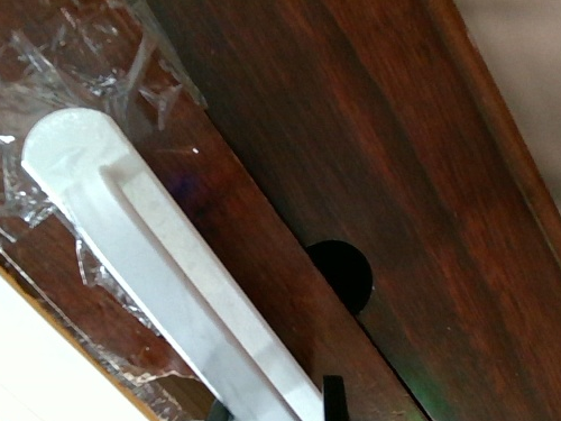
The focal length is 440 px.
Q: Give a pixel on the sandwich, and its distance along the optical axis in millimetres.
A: This image doesn't seem to have a sandwich in it.
